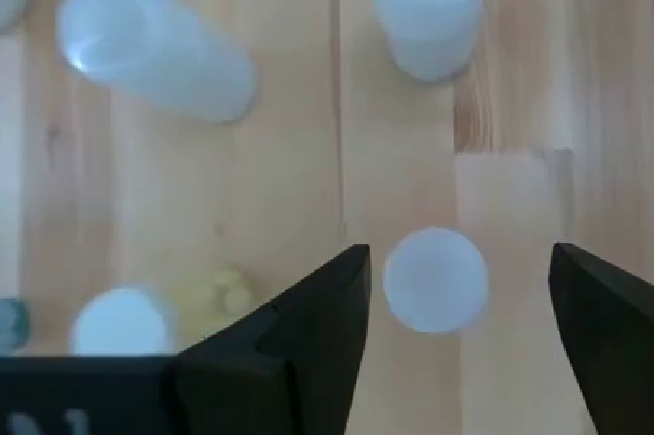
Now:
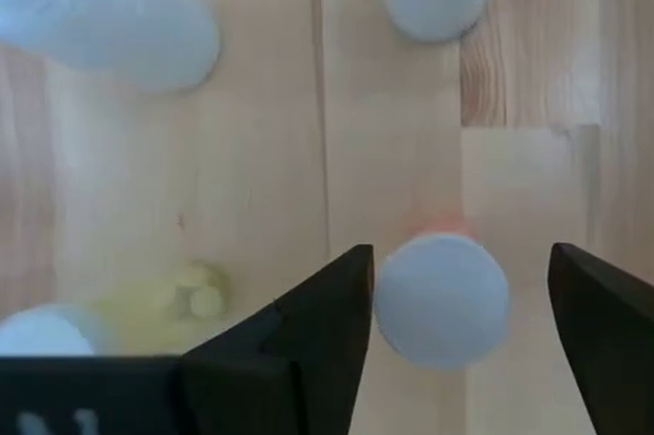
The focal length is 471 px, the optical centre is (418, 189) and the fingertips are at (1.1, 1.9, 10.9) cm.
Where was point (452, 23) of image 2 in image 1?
[444, 68]
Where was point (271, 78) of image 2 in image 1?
[297, 112]
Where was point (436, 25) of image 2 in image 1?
[431, 69]
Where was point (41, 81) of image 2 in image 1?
[107, 114]
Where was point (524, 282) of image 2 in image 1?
[512, 281]
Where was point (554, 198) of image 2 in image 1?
[536, 210]
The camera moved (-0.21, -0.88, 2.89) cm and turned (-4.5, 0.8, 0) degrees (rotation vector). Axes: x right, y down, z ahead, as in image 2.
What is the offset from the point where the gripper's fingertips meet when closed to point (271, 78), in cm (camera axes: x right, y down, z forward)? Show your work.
Match in image 1: (297, 112)
Lens distortion: small
With the camera's turn undone = (297, 112) rotated by (4.5, -0.8, 0) degrees = (288, 73)
Shift in x = 288 - 271 = 17 px
Pixels from centre = 288 - 418 = -130 px
Depth = (focal length * move right - pixels from centre * move ahead) / shift = (471 * (-0.21) - (-130) * 2.89) / 17 = (-98.91 - (-375.7)) / 17 = 276.79 / 17 = 16.3 cm
Right of the camera = (x - centre x) * depth / focal length = (271 - 418) * 16.3 / 471 = -5.1 cm
Down from the camera = (y - centre y) * depth / focal length = (78 - 189) * 16.3 / 471 = -3.8 cm
From the fingertips = (right, down, depth) - fingertips = (-5.1, -3.8, 16.3) - (1.1, 1.9, 10.9) = (-6.2, -5.7, 5.4) cm
Between the fingers? no
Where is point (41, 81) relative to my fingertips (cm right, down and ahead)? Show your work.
Match in image 1: (107, 114)
Lens distortion: small
With the camera's turn undone = (107, 114) rotated by (4.5, -0.8, 0) degrees = (92, 75)
Shift in x = 92 - 41 = 51 px
Pixels from centre = 92 - 418 = -326 px
Depth = (focal length * move right - pixels from centre * move ahead) / shift = (471 * (-0.21) - (-326) * 2.89) / 51 = (-98.91 - (-942.14)) / 51 = 843.23 / 51 = 16.5 cm
Right of the camera ≈ -13.4 cm
Down from the camera ≈ -3.8 cm
From the fingertips = (right, down, depth) - fingertips = (-13.4, -3.8, 16.5) - (1.1, 1.9, 10.9) = (-14.5, -5.7, 5.6) cm
Between the fingers? no
